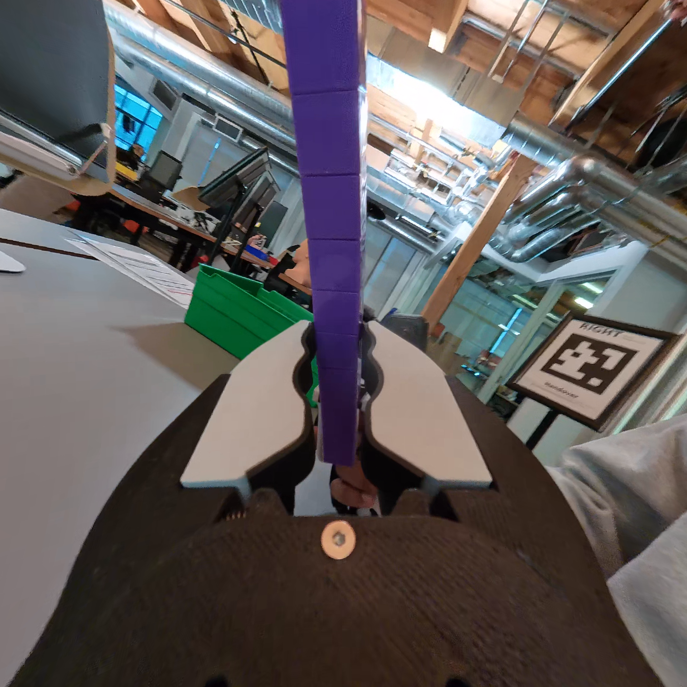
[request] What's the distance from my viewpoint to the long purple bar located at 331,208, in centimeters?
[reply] 9.6 centimeters.
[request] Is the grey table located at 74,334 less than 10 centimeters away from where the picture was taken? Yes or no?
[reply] No.
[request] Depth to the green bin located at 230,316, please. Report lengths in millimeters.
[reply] 454 millimeters.
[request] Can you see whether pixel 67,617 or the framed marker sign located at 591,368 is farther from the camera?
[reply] The framed marker sign located at 591,368.
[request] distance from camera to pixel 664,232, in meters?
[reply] 2.115 meters.
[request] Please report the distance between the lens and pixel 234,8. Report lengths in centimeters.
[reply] 256.4 centimeters.
